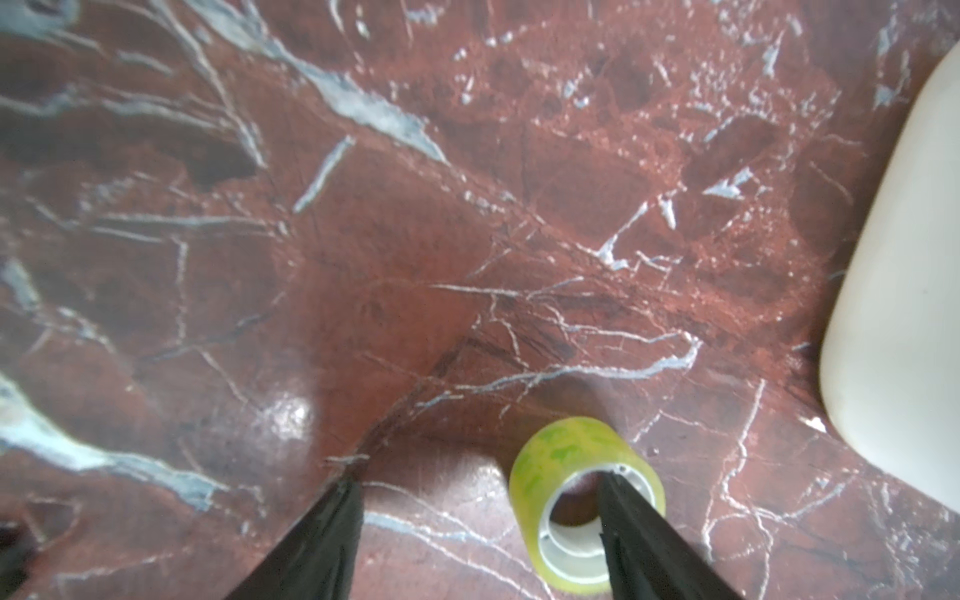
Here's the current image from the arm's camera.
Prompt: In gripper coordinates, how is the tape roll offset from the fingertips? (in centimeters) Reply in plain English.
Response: You'd move 3 centimetres to the right, 1 centimetre up and 0 centimetres forward.

